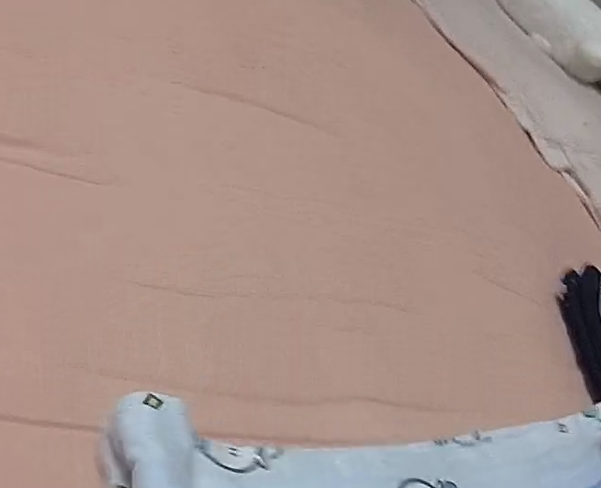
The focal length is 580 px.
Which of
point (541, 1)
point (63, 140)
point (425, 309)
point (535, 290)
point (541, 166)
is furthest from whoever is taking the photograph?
point (541, 1)

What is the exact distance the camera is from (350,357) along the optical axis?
22.5cm

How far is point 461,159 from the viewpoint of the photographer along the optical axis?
1.467 feet

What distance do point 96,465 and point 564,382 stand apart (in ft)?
0.922

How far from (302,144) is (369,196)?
46 mm

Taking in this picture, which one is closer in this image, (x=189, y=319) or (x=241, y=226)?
(x=189, y=319)

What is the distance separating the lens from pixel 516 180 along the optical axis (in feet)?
1.643

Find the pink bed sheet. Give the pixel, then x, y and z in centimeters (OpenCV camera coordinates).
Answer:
(74, 186), at (-8.5, -2.4, 21.0)

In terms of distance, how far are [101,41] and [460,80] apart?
45.3 centimetres

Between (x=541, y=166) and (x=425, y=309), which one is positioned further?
(x=541, y=166)

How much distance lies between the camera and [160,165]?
0.245 metres

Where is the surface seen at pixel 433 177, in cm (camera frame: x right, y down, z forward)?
(9.2, -4.8, 39.0)

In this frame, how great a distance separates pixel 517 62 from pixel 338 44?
1.402 feet

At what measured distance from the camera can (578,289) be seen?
36.6 cm

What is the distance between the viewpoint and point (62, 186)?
20.7 cm

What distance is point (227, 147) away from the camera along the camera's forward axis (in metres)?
0.280

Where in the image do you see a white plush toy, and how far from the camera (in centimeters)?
[561, 20], 92.2 centimeters

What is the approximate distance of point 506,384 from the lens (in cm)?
27.7

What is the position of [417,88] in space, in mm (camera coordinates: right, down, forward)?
(112, -145, 515)
